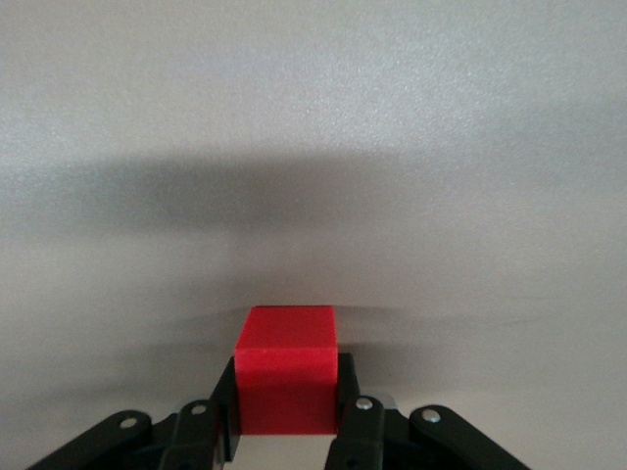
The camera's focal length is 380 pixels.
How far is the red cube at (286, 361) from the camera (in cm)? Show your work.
Physical size ≈ 4.5 cm
Edge pixels: (286, 306), (286, 434)
Size in the image = 434 − 306 = 128 px
Depth = focal length × physical size ÷ size in the image = 380 × 4.5 ÷ 128 = 13.4 cm
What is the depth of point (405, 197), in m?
0.14
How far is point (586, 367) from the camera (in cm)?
15.8
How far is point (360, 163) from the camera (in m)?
0.14
